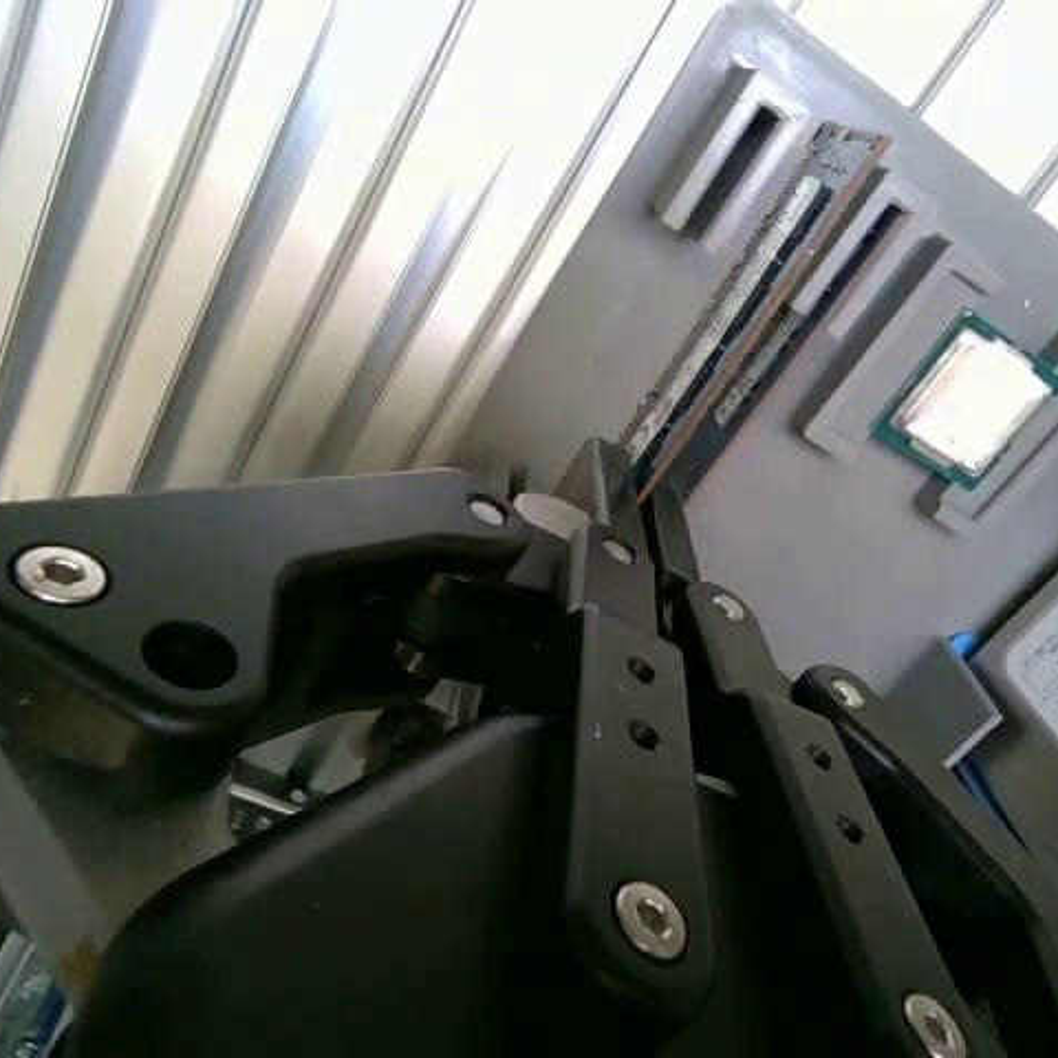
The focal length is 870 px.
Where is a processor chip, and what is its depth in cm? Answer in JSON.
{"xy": [977, 386], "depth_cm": 22.1}
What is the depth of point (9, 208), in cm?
20.6
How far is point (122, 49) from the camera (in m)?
0.192
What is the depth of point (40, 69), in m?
0.193
